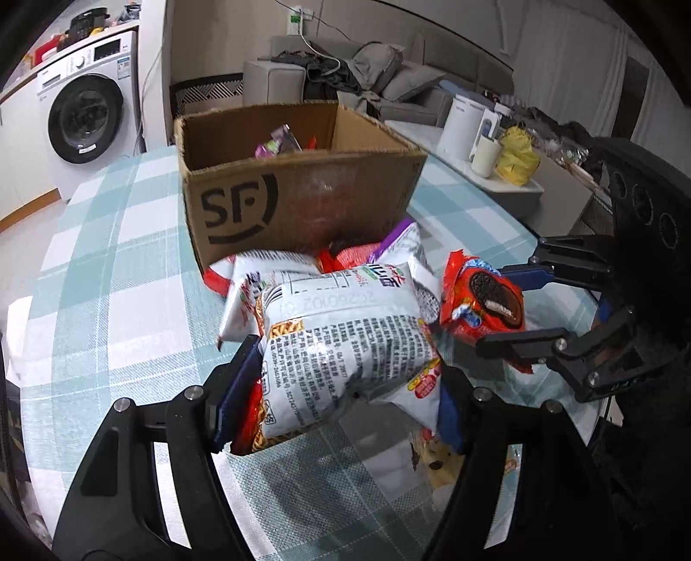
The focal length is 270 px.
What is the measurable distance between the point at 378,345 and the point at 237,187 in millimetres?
127

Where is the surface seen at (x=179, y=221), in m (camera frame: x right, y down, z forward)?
(-0.176, -0.055, 0.253)

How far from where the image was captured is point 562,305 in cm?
26.5

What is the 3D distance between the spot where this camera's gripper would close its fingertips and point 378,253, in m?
0.094

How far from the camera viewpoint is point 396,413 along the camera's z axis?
156mm

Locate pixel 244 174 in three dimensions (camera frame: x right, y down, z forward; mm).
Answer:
(-58, -59, 149)

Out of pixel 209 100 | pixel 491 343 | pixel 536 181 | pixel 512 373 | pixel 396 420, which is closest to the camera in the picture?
pixel 491 343

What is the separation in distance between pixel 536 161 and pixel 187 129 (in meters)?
1.066

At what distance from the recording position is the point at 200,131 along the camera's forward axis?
23.4 centimetres

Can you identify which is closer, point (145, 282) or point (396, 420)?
point (396, 420)

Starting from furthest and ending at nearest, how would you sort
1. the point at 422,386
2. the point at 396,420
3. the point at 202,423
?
the point at 396,420, the point at 422,386, the point at 202,423

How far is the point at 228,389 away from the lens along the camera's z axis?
0.074 metres

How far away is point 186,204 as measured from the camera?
0.143m

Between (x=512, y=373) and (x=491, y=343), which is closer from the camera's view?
(x=491, y=343)

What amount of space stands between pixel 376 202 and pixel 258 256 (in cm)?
12.3

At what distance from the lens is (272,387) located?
80 millimetres

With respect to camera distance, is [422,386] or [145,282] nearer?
[422,386]

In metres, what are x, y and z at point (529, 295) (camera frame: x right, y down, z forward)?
(0.234, 0.030, 0.265)

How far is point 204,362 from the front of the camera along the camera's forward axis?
160mm

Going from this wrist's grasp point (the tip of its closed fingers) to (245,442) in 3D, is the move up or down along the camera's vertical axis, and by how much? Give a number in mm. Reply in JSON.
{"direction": "down", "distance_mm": 24}

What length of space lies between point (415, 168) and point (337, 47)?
1906 mm

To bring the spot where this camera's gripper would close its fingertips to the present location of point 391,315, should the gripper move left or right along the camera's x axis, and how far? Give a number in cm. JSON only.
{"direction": "right", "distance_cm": 2.0}

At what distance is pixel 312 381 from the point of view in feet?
0.264

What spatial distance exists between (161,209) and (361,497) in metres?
0.343

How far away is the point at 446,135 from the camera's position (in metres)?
0.807

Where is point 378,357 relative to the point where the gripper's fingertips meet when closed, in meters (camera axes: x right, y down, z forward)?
(0.014, -0.005, -0.043)

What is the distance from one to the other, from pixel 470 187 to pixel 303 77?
1027 mm
